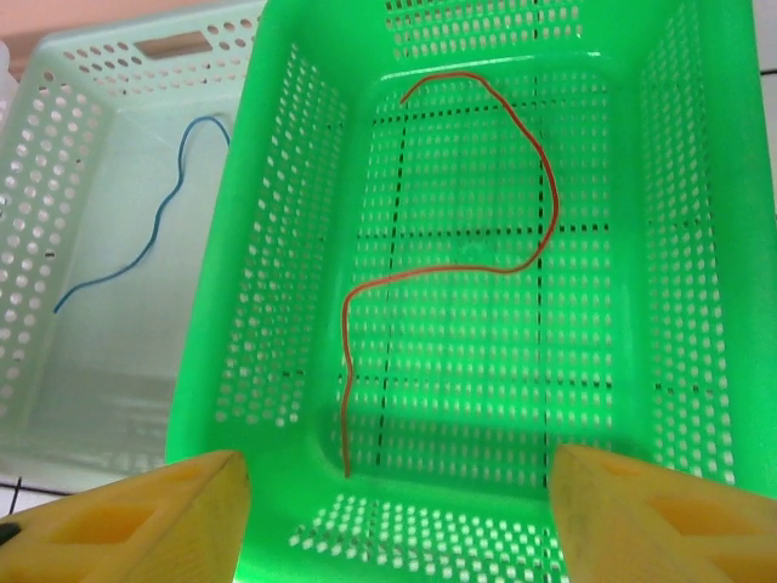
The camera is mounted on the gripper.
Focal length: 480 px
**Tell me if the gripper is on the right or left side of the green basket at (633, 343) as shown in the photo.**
left

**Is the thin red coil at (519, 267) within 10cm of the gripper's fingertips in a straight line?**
Nope.

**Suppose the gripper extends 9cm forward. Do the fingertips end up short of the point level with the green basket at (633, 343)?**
Yep.

